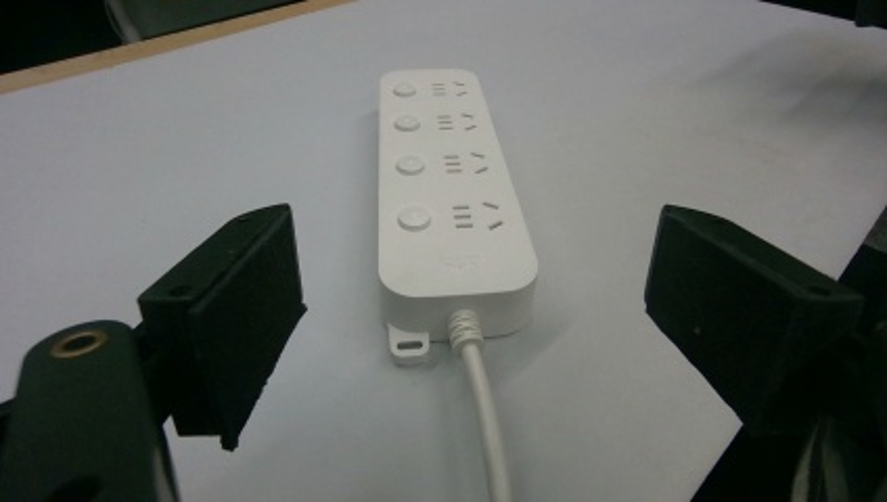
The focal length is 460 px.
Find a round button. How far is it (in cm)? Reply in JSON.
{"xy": [415, 218], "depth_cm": 20.7}
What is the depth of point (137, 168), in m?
0.29
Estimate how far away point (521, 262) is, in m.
0.19
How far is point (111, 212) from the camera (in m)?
0.26
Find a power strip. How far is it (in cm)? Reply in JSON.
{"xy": [457, 256], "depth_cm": 19.4}
